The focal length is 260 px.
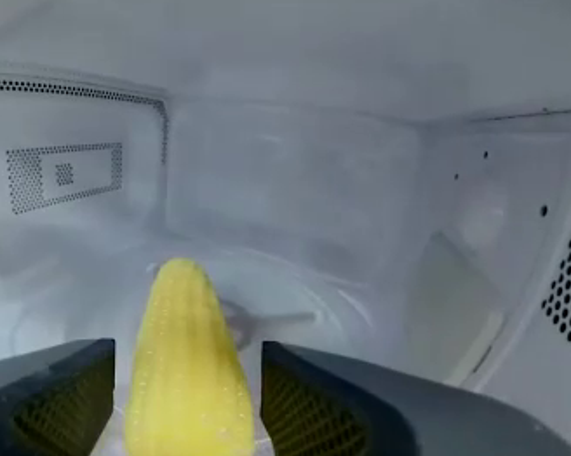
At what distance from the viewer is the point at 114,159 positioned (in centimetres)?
24.4

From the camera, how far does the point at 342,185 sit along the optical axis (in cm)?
29.1

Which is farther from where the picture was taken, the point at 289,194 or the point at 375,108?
the point at 289,194

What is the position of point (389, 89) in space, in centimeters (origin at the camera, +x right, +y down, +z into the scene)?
(9.6, -11.6, 22.1)

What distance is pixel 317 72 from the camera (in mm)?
211

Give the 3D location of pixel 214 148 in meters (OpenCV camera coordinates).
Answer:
(-0.082, -0.098, 0.305)

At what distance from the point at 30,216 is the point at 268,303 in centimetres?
23.1

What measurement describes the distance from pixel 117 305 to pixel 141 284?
38 millimetres

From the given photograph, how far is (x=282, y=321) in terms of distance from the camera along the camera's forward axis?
0.725ft

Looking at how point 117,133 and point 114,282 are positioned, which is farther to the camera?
point 117,133

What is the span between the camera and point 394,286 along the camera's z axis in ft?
0.847

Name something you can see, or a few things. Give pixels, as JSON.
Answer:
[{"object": "knobbly yellow corn", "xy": [185, 338]}]

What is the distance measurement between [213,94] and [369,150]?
17.8cm

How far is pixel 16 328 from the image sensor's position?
0.111 meters

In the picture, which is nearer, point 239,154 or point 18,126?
point 18,126

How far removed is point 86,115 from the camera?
183 millimetres

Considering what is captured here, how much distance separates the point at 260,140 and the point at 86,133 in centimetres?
19.0

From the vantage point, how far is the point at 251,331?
199 mm
